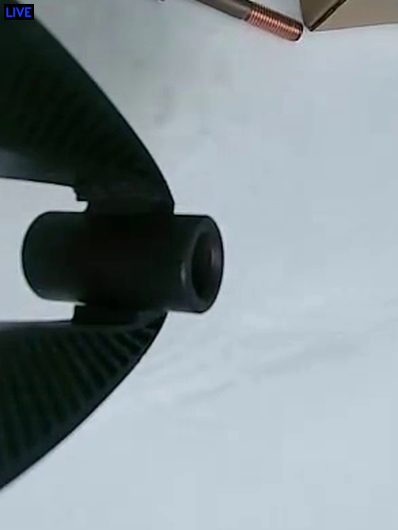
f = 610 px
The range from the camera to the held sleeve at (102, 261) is 129 mm.
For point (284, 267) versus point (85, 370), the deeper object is point (284, 267).
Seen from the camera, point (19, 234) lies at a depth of 255 mm.
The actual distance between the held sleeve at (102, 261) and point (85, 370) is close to 28 mm.
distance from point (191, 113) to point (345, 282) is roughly 108 mm
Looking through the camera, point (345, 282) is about 294 mm away.
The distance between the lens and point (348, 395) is 290 mm.
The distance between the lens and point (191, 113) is 279 mm.
